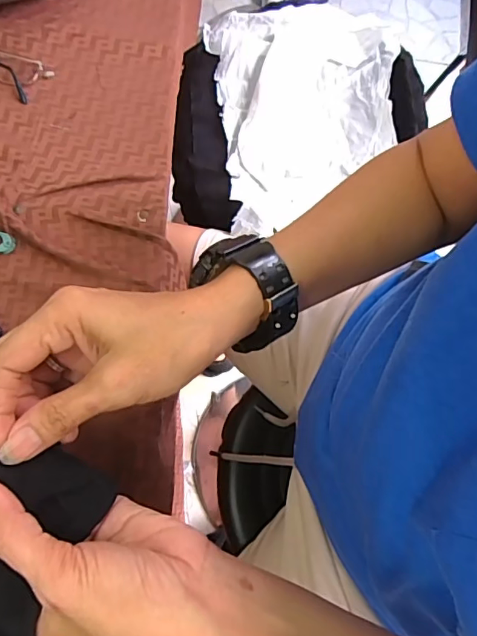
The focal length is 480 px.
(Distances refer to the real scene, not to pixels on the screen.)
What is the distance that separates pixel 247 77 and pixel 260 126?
96 mm

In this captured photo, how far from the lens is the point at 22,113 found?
475mm

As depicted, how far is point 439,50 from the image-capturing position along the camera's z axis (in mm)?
1323

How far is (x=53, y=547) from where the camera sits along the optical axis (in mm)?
213

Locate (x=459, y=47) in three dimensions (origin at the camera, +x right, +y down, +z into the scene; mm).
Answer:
(611, -754, 1331)

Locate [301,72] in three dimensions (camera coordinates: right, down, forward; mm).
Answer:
(87, -343, 657)

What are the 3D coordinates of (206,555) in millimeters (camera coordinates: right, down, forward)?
(-16, 115, 240)

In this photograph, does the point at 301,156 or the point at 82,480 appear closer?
the point at 82,480

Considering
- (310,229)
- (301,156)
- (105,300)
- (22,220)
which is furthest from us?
(301,156)

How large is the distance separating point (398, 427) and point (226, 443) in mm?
304

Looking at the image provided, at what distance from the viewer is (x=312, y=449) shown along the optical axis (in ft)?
1.440

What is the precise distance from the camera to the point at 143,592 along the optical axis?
20.9cm

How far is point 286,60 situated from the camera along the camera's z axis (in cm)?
65.8

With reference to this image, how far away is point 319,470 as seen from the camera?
42.8cm

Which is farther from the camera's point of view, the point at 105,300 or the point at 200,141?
the point at 200,141

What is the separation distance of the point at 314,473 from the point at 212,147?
0.437 meters

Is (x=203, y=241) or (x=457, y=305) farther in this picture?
(x=203, y=241)

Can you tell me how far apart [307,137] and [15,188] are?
37.8 centimetres

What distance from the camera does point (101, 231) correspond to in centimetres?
45.1

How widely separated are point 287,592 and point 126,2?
0.589 m

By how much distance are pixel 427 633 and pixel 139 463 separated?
0.247 m

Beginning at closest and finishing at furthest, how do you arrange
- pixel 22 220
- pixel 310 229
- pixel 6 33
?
1. pixel 310 229
2. pixel 22 220
3. pixel 6 33

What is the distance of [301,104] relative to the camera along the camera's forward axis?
64.6 cm
